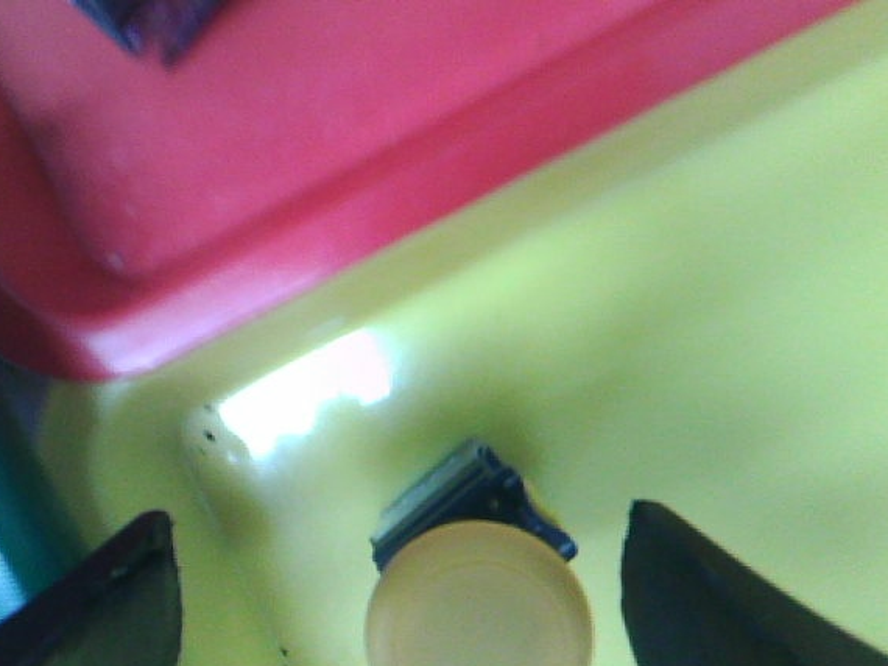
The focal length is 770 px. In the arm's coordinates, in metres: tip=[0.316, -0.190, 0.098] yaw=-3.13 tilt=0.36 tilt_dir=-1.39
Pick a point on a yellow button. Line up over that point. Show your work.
Yellow button: at (479, 632)
Where the gripper would land: (421, 544)
Gap right in the picture ~ 0.009 m
Gap up in the picture ~ -0.014 m
Picture right, in the arm's axes = (cos(yaw), sin(yaw)) = (cos(-3.13), sin(-3.13)) = (-1.000, -0.012)
Picture up, in the arm's axes = (-sin(yaw), cos(yaw)) = (0.012, -1.000)
Move = gap right * picture right + gap up * picture up = 0.009 * (-1.000, -0.012) + (-0.014) * (0.012, -1.000) = (-0.009, 0.014) m
Target = tip + move = (0.316, -0.190) + (-0.009, 0.014) = (0.307, -0.176) m
Length of the move = sqrt((-0.009)**2 + 0.014**2) = 0.017 m
Lined up before moving (within 0.02 m)? 0.017 < 0.02, so yes
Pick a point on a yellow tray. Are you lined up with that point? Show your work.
Yellow tray: at (714, 312)
Where the gripper would land: (421, 544)
Gap right in the picture ~ 0.072 m
Gap up in the picture ~ 0.041 m
Picture right, in the arm's axes = (cos(yaw), sin(yaw)) = (cos(-3.13), sin(-3.13)) = (-1.000, -0.012)
Picture up, in the arm's axes = (-sin(yaw), cos(yaw)) = (0.012, -1.000)
Move = gap right * picture right + gap up * picture up = 0.072 * (-1.000, -0.012) + 0.041 * (0.012, -1.000) = (-0.072, -0.042) m
Target = tip + move = (0.316, -0.190) + (-0.072, -0.042) = (0.244, -0.232) m
Length of the move = sqrt((-0.072)**2 + (-0.042)**2) = 0.083 m
Lined up (within 0.02 m)? 0.083 >= 0.02, so no
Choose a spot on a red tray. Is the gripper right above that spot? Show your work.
Red tray: at (217, 141)
Where the gripper would land: (421, 544)
Gap right in the picture ~ -0.055 m
Gap up in the picture ~ 0.090 m
Picture right, in the arm's axes = (cos(yaw), sin(yaw)) = (cos(-3.13), sin(-3.13)) = (-1.000, -0.012)
Picture up, in the arm's axes = (-sin(yaw), cos(yaw)) = (0.012, -1.000)
Move = gap right * picture right + gap up * picture up = -0.055 * (-1.000, -0.012) + 0.090 * (0.012, -1.000) = (0.056, -0.089) m
Target = tip + move = (0.316, -0.190) + (0.056, -0.089) = (0.372, -0.279) m
Length of the move = sqrt(0.056**2 + (-0.089)**2) = 0.105 m
Lined up (within 0.02 m)? 0.105 >= 0.02, so no
